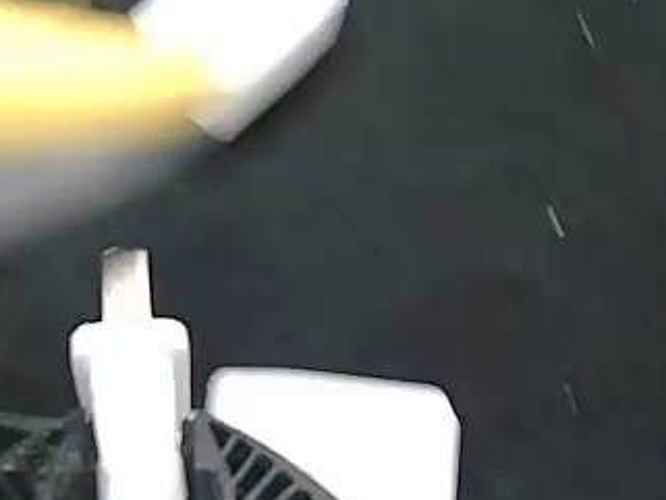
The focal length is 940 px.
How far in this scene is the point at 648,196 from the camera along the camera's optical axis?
0.785ft

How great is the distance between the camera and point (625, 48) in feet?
0.845

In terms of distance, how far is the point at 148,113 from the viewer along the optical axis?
10.6cm

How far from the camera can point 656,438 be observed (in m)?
0.214

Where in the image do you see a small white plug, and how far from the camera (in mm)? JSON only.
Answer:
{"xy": [125, 362], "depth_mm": 122}

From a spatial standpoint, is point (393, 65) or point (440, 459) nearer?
point (440, 459)

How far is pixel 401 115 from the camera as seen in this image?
0.775ft

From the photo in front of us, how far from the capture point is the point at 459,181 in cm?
23.2

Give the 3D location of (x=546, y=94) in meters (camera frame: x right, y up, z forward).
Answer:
(0.052, 0.038, 0.247)

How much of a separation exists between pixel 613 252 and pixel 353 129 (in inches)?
2.63

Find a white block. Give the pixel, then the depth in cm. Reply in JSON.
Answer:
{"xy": [337, 449], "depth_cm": 16.9}

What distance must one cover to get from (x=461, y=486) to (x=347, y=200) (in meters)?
0.070

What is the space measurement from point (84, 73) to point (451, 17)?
168 millimetres

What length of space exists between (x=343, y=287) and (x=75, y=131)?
0.398ft

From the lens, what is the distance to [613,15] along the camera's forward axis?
10.32 inches

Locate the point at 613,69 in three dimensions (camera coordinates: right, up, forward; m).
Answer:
(0.070, 0.045, 0.254)

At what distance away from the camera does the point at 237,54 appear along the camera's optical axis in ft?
0.681

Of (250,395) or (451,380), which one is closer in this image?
(250,395)

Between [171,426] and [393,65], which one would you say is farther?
[393,65]
